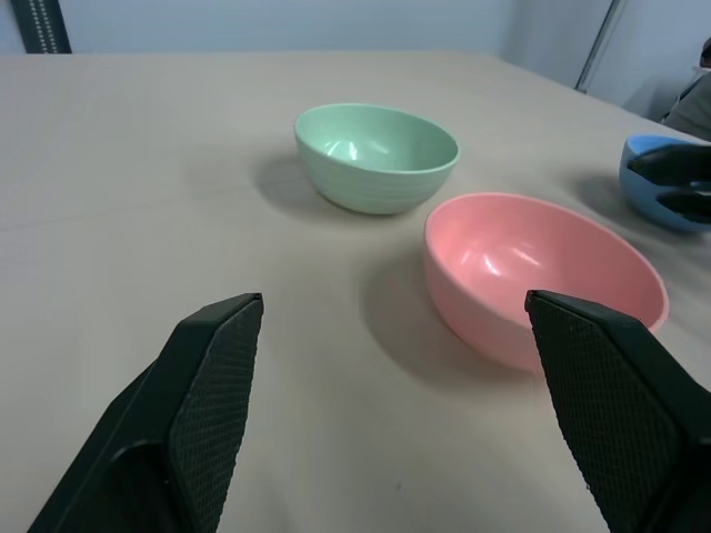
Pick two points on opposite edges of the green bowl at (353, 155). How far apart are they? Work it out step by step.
Real size ≈ 11.0 cm
Endpoints: (297, 144), (448, 174)
Size in the image = √((448 − 297)² + (174 − 144)²) = 154 px
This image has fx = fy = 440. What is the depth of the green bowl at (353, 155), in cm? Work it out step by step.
Depth = focal length × real size / size in the image = 440 × 11.0 / 154 = 31.4 cm
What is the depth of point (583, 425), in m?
0.08
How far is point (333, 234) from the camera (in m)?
0.32
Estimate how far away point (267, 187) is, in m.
0.36
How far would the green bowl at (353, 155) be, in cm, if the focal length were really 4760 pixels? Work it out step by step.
Depth = focal length × real size / size in the image = 4760 × 11.0 / 154 = 340.0 cm
